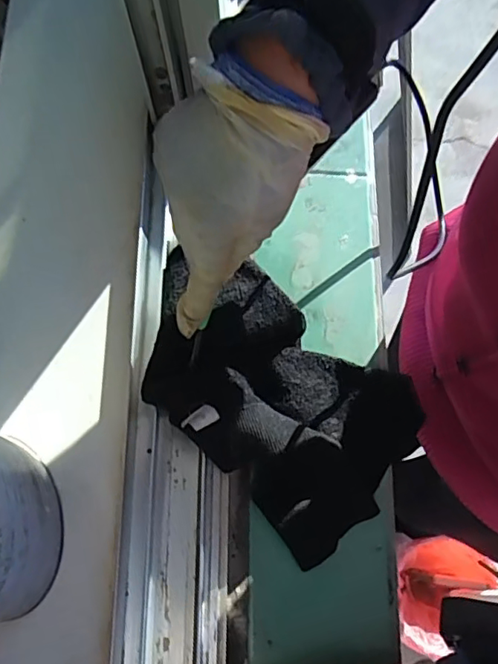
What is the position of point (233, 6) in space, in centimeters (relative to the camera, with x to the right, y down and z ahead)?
(-1.3, -29.0, 53.2)

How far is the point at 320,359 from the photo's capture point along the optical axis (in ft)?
1.328

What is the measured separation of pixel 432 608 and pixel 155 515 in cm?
97.2

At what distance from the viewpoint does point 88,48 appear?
0.513 metres

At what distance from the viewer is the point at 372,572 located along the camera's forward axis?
36.8 cm

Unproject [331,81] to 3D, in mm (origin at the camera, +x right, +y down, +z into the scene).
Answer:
(42, -125, 294)

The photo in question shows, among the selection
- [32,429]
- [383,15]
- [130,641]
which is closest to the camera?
[383,15]

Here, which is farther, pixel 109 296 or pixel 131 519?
pixel 109 296

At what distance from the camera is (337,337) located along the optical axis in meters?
0.429

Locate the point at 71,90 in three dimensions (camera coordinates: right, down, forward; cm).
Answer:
(-14.8, -20.0, 49.4)

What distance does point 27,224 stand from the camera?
447 mm

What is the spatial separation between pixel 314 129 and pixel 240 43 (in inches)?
2.19

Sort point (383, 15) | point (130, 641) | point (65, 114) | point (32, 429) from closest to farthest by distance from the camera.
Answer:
point (383, 15) → point (130, 641) → point (32, 429) → point (65, 114)

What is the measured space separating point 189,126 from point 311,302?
17.0 centimetres

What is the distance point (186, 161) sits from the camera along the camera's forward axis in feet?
1.038

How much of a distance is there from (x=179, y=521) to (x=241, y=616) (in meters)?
0.075

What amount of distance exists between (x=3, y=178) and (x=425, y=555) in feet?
3.477

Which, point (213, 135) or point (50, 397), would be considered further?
point (50, 397)

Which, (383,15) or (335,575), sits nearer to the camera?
(383,15)

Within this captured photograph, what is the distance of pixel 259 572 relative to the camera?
0.364 meters

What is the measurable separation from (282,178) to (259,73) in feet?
0.169

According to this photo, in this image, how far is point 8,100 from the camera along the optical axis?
0.471m

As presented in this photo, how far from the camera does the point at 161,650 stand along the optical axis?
33.7cm
